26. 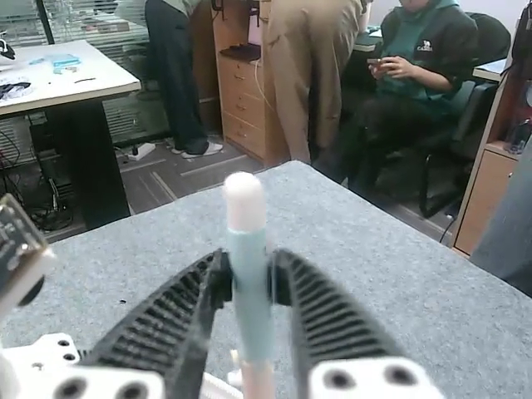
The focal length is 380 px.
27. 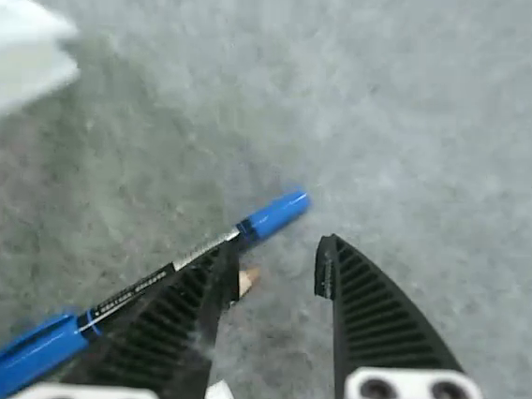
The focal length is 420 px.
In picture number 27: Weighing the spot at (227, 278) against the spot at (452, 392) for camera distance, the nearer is the spot at (452, 392).
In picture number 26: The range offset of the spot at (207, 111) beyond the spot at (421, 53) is 1.0 meters.
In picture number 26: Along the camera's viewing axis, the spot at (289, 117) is 1.8 meters out.
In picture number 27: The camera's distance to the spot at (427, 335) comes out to 0.1 meters.
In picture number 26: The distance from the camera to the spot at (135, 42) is 2.0 meters.
